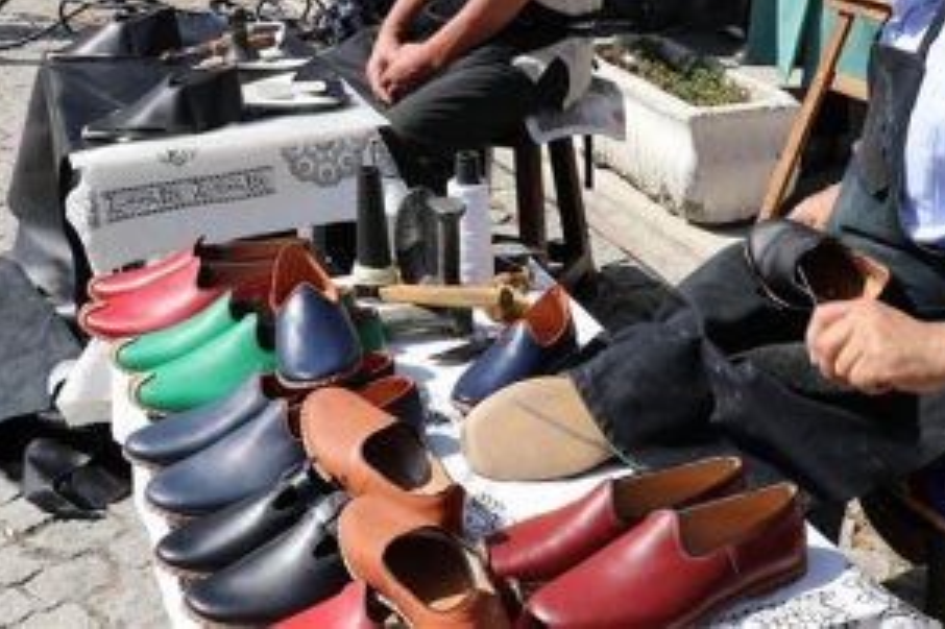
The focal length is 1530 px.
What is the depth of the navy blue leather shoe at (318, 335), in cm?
239.8
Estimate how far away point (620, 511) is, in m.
1.895
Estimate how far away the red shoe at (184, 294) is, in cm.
279.9
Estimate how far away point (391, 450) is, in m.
2.066
